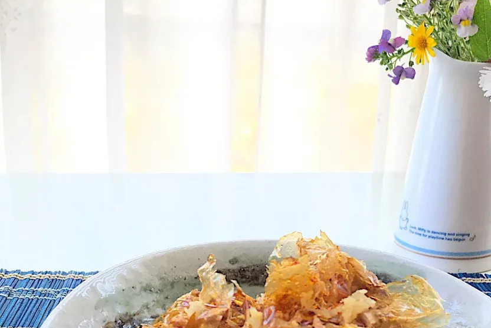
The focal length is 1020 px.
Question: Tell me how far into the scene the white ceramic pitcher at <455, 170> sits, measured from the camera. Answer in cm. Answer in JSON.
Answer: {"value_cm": 60.1}

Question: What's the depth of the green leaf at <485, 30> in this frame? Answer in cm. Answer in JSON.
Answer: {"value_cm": 57.6}

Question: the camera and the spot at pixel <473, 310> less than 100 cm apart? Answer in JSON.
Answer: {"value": true}

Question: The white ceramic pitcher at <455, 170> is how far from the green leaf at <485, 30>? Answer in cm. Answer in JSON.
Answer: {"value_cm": 8.2}

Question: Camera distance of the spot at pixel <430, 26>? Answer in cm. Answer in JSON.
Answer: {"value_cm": 58.7}

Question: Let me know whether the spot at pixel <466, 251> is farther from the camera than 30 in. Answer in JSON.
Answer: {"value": false}

